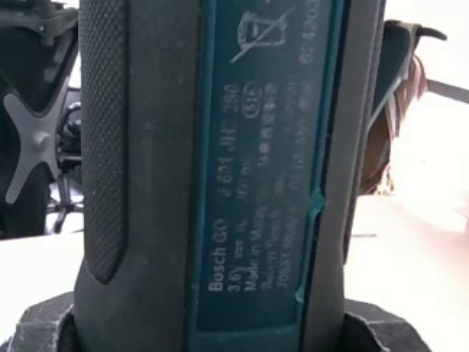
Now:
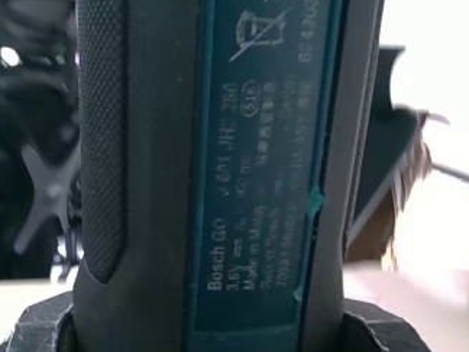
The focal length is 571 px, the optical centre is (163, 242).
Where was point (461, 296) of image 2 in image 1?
[456, 218]
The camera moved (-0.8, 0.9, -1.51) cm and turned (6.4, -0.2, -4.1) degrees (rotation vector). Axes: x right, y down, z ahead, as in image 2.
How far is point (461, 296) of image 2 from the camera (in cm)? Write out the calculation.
In image 1: (456, 218)
Lens distortion: small
Without the rotation = (456, 218) rotated by (-6.4, 0.2, 4.1) degrees = (458, 303)
Parallax in y = 303 - 296 = 7 px, too small to triangulate
Depth by eye ≈ 66.8 cm
